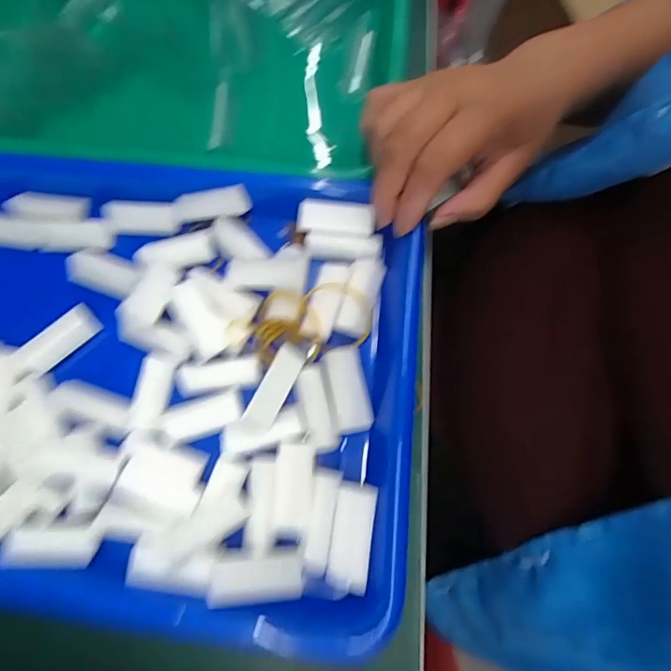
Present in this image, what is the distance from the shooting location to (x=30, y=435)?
0.233 m

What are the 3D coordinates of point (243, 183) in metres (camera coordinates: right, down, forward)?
(-0.058, -0.095, 0.253)

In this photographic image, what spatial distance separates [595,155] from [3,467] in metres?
0.386

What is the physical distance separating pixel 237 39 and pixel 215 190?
5.78 inches

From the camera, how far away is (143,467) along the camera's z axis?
0.232 metres

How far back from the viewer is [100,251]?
0.268 m

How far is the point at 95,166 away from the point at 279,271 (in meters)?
0.145

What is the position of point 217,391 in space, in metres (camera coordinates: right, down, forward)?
(-0.071, 0.033, 0.249)

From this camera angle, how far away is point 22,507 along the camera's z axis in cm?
22.5

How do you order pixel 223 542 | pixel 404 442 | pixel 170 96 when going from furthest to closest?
pixel 170 96 → pixel 404 442 → pixel 223 542

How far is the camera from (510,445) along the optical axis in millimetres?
290

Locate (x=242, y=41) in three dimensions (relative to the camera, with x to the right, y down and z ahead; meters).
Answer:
(-0.072, -0.227, 0.303)

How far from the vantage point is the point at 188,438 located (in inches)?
9.49

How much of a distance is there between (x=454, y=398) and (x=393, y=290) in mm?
95

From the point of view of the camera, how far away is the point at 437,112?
22.1 cm

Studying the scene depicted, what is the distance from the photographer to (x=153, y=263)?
256 mm

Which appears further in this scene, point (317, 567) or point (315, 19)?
point (315, 19)

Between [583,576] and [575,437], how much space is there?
0.243ft

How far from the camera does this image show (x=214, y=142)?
29.5 cm

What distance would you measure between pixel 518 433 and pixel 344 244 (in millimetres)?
164

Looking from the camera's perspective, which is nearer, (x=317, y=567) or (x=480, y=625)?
(x=317, y=567)

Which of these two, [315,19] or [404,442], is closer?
[404,442]

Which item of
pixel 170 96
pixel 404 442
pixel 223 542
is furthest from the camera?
pixel 170 96
